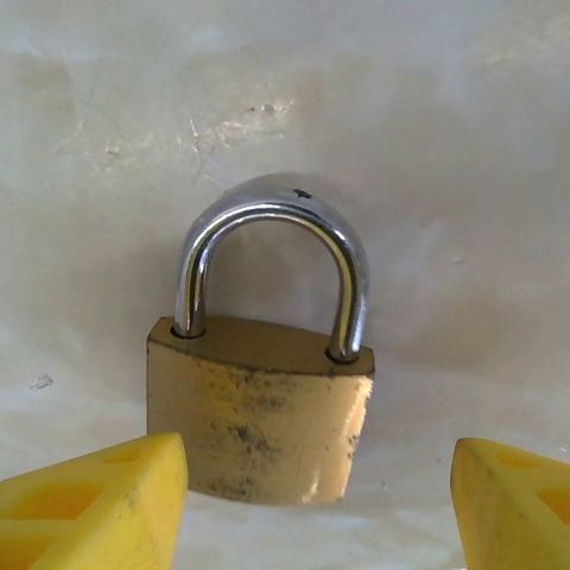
Discarding the one that sits lower in the picture, which of the silver shackle at [255, 201] or the brass padlock at [264, 400] is kept? Answer: the silver shackle
If you convert top-origin pixel y to y-up coordinates using y' = height - y, which has the larger y', the brass padlock at [264, 400] or the silver shackle at [255, 201]? Answer: the silver shackle
